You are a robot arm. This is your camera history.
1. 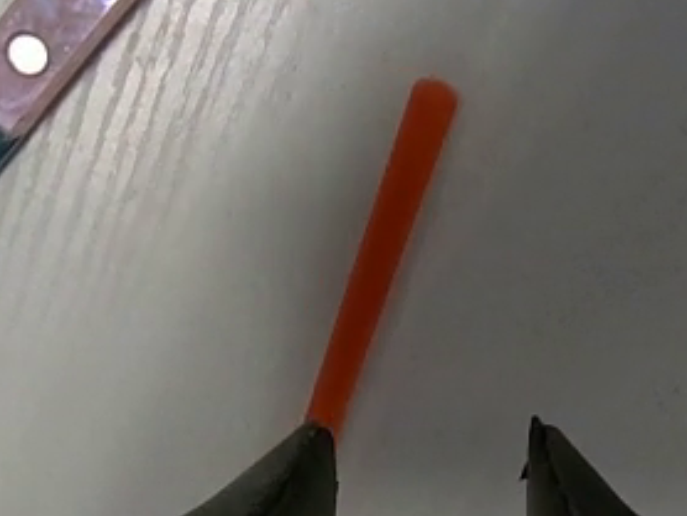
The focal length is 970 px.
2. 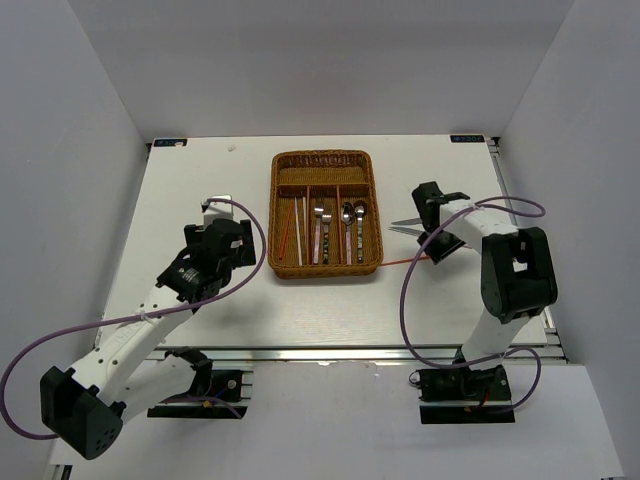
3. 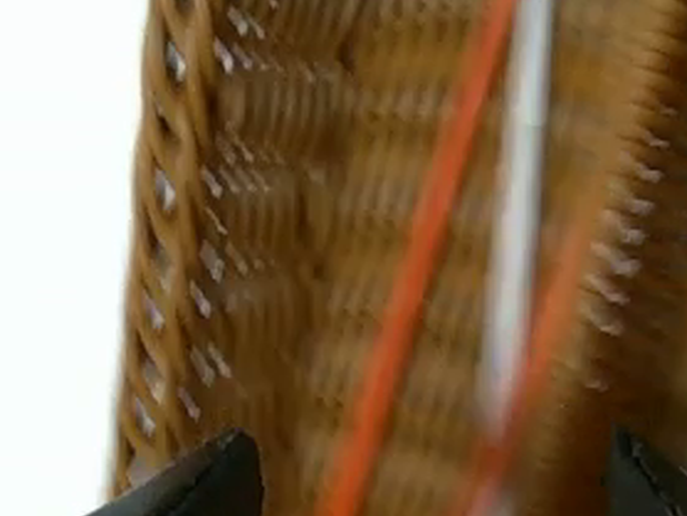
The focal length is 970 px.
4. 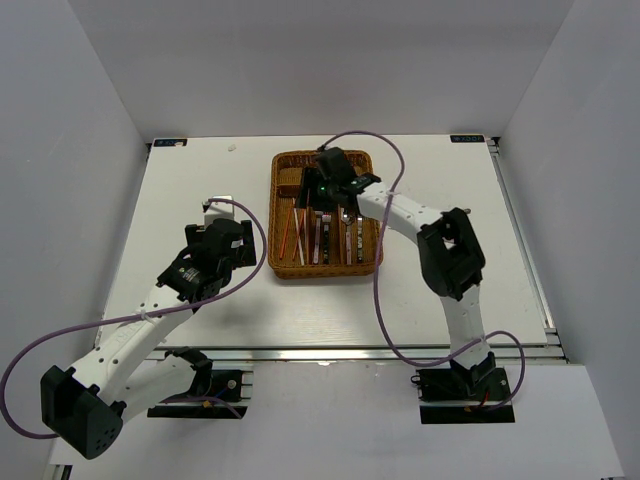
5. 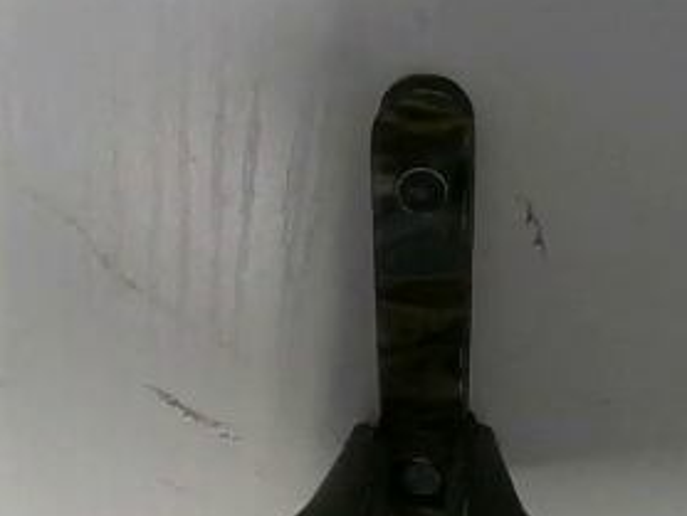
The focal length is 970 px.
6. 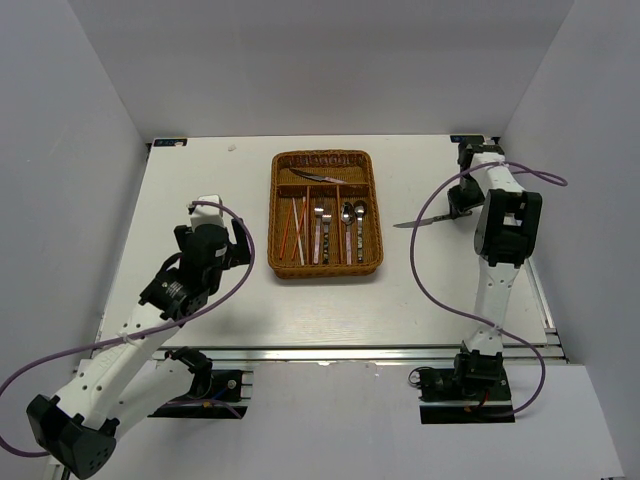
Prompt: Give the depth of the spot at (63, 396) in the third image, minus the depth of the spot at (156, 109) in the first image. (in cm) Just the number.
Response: 18.4

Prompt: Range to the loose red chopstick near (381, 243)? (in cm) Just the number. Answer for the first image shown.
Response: 15.8

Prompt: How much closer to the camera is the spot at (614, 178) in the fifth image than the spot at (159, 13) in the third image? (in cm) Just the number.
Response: 8.4

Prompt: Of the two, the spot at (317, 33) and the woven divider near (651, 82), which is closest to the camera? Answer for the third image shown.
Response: woven divider near (651, 82)

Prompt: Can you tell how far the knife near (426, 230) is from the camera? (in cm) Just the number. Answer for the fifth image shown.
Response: 12.3

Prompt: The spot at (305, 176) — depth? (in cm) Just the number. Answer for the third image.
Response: 23.7

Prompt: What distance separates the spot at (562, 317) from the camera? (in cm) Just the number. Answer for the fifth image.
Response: 13.2

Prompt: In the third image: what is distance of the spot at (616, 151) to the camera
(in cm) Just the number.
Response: 15.8

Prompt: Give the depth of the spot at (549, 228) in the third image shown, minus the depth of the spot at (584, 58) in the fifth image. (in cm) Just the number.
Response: 10.2

